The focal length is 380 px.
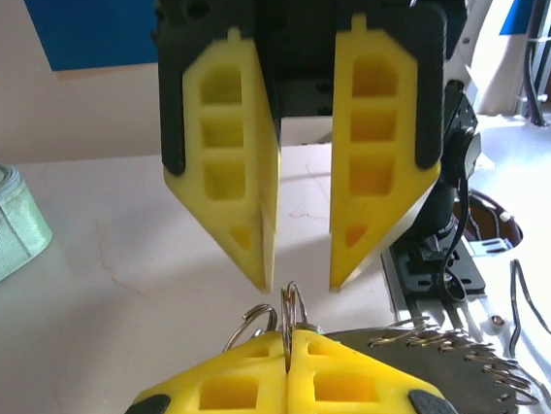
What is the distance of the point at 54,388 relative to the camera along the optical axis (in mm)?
289

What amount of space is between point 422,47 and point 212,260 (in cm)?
33.4

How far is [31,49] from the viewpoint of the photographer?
63.4 cm

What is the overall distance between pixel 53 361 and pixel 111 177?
321 millimetres

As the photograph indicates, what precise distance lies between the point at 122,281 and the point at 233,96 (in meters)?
0.33

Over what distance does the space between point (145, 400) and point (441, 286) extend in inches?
11.96

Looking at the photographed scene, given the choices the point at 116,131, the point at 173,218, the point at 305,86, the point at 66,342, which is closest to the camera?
the point at 305,86

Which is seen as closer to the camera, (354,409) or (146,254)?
(354,409)

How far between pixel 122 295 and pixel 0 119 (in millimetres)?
553

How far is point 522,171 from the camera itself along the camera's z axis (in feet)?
1.56

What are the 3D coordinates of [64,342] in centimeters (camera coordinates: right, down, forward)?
(-18.0, 11.5, 32.5)

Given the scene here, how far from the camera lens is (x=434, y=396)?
0.205ft

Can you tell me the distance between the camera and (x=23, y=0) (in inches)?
23.45

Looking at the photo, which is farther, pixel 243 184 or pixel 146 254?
pixel 146 254

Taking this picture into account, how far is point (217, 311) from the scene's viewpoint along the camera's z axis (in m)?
0.34

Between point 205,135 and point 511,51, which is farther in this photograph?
point 511,51

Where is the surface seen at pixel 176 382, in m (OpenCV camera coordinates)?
(-0.018, 0.032, 0.070)

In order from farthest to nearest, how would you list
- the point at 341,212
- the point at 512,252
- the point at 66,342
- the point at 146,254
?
the point at 146,254
the point at 512,252
the point at 66,342
the point at 341,212

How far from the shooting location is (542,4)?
0.54 meters

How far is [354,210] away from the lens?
9.0 centimetres

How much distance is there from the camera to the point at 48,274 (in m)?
0.40

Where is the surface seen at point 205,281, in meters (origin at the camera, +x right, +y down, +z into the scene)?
(-0.068, 0.072, 0.370)
